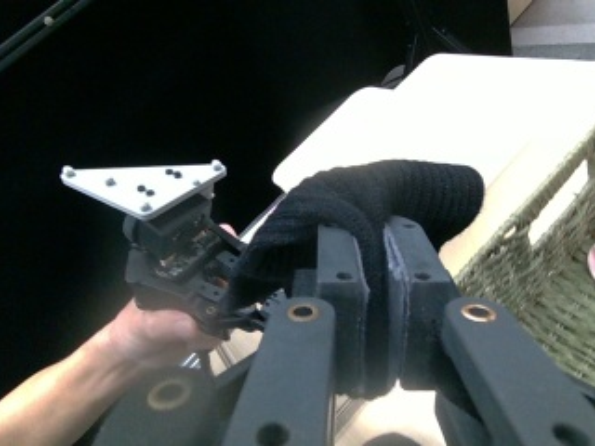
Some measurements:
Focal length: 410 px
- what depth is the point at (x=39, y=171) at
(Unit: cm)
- 118.4 cm
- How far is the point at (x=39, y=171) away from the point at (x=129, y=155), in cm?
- 23.5 cm
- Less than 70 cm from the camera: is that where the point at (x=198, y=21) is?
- no
